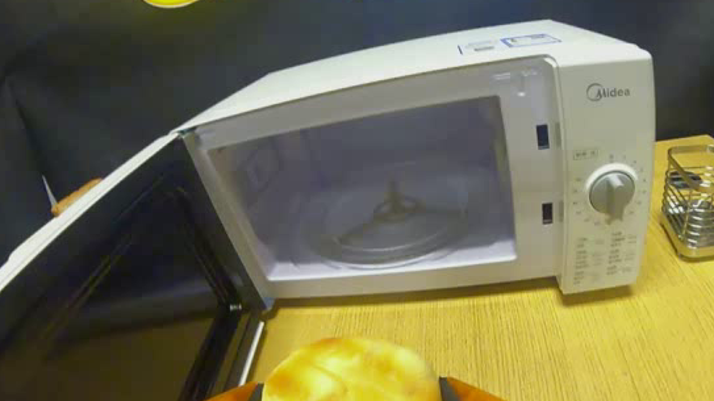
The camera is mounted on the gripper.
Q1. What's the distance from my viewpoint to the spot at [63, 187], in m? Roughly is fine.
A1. Roughly 0.87 m.

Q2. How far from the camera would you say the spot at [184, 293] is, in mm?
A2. 307 mm or so.

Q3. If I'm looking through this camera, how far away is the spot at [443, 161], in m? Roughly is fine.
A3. That's 0.55 m.

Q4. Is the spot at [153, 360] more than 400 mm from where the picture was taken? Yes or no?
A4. no

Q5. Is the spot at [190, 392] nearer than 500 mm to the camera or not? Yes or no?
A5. yes

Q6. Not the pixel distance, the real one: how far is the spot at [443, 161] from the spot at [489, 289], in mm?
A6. Looks like 233 mm.

